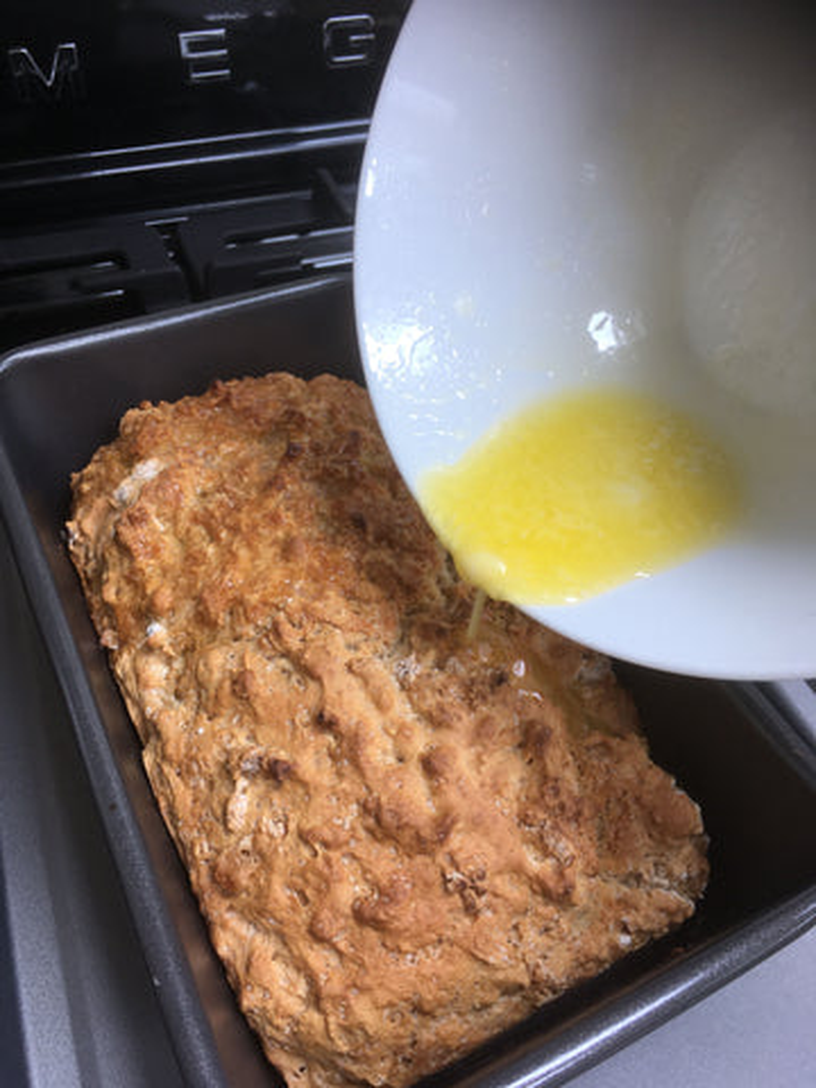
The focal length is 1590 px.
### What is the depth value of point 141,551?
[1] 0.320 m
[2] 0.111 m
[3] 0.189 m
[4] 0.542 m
4

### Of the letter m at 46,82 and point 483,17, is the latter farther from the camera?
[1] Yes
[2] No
2

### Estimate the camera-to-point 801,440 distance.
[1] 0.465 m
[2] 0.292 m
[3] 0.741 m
1

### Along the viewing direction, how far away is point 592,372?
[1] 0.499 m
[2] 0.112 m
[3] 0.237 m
1

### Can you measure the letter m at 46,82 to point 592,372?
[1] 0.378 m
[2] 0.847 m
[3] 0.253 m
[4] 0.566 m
3

